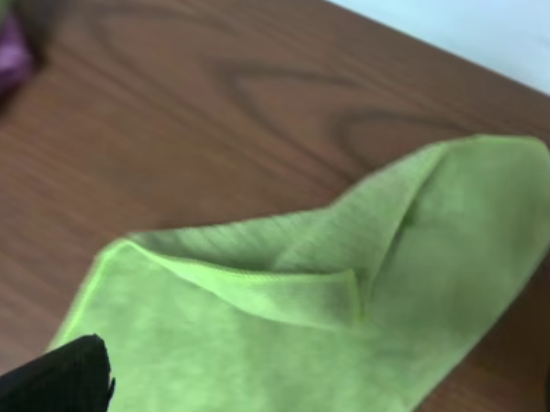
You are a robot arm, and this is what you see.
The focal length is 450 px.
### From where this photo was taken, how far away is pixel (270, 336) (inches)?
10.4 in

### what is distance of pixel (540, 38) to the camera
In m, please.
0.330 m

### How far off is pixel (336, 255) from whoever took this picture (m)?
0.280 m

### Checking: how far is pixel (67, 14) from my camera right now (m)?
0.350 m

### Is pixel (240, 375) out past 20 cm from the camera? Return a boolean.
true

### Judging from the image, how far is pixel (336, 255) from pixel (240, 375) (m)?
0.090 m

